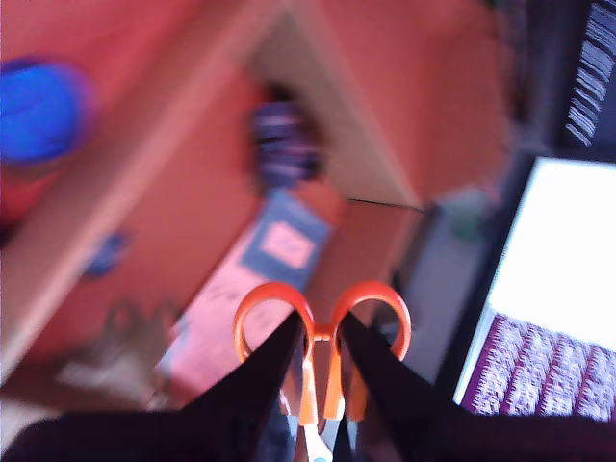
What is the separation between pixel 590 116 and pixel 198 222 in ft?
1.09

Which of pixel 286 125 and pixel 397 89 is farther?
pixel 397 89

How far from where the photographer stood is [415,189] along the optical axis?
0.35 metres

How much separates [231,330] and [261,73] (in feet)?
0.58

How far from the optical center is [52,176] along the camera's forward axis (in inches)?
8.15

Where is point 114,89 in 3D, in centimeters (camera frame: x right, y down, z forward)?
(-10.0, -7.1, 22.0)

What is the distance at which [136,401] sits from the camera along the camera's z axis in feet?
0.86

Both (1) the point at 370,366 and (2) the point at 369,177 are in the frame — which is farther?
(2) the point at 369,177

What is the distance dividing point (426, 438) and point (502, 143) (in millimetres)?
329

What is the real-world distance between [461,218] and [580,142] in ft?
0.52

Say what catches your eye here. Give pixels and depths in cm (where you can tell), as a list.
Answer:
- cardboard box (145, 184)
- scissors (270, 294): 13.1 cm

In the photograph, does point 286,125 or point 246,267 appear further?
point 246,267

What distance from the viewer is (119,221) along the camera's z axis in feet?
0.77

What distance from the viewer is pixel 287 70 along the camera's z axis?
26.1 cm

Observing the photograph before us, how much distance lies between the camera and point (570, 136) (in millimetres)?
379

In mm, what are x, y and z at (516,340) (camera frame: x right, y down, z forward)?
(148, 80, 321)

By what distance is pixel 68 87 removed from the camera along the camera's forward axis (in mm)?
166

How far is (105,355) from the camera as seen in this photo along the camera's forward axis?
24.4 centimetres
